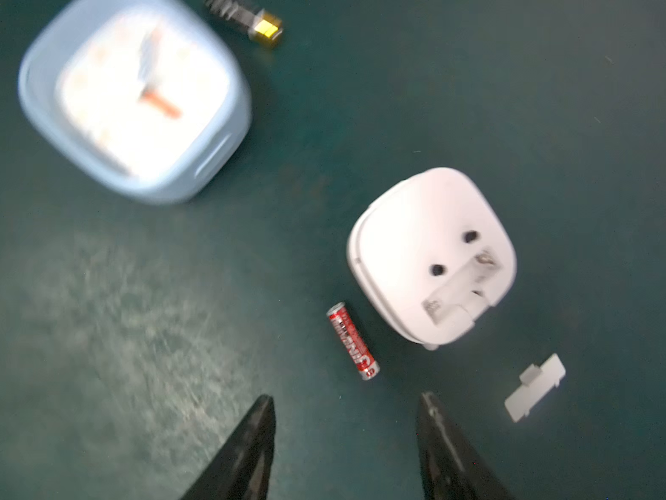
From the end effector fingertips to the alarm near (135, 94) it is 181 millimetres.
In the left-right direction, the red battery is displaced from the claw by 16 millimetres to the right.
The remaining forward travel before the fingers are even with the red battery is 81 millimetres.
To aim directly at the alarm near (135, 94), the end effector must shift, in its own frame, up.
